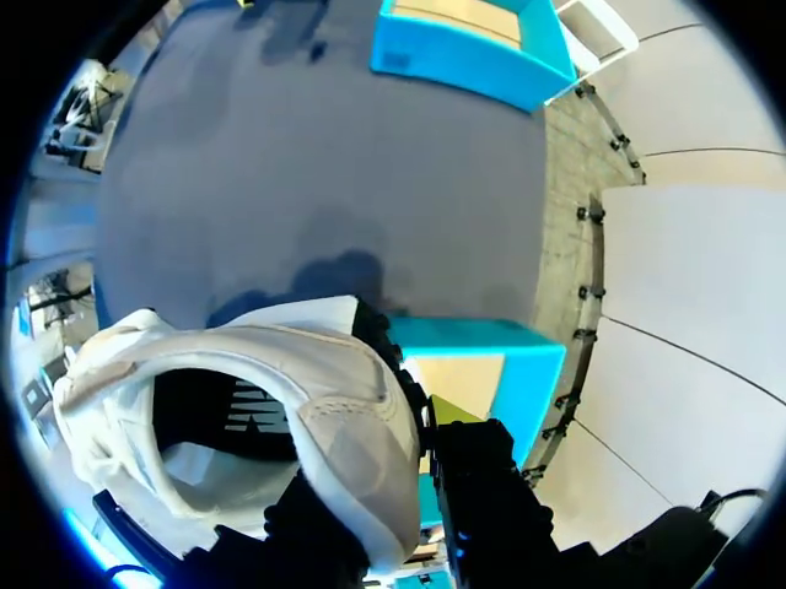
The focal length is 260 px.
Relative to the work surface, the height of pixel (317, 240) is 0 cm.
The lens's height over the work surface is 37 cm.
